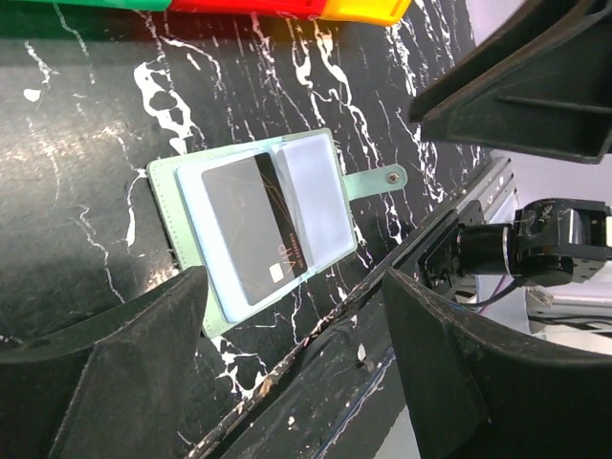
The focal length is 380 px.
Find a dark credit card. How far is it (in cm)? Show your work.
Pixel: (243, 188)
Opposite edges: (234, 163), (277, 288)
Size in pixels = √((277 − 234)² + (288 − 163)²) = 132 px
Real size ≈ 8.4 cm
Distance from the camera = focal length × real size ÷ size in pixels = 380 × 8.4 ÷ 132 = 24.2 cm
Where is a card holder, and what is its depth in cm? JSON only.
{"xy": [255, 210], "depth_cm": 23.5}
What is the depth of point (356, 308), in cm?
32.5
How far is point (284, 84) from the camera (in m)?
0.278
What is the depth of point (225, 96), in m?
0.239
